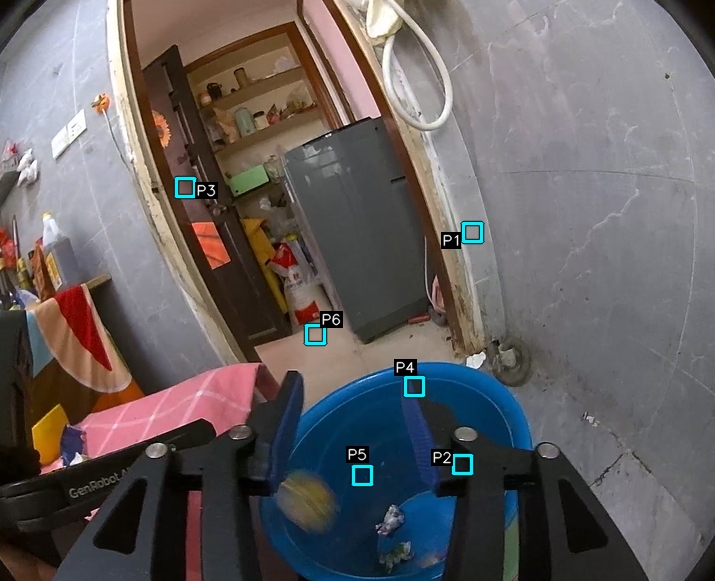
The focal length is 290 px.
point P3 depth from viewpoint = 1.292m
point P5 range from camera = 0.361m
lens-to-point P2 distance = 0.066m
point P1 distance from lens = 0.765m
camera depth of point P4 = 0.104m
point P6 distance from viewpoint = 1.519m
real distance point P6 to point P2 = 1.488m
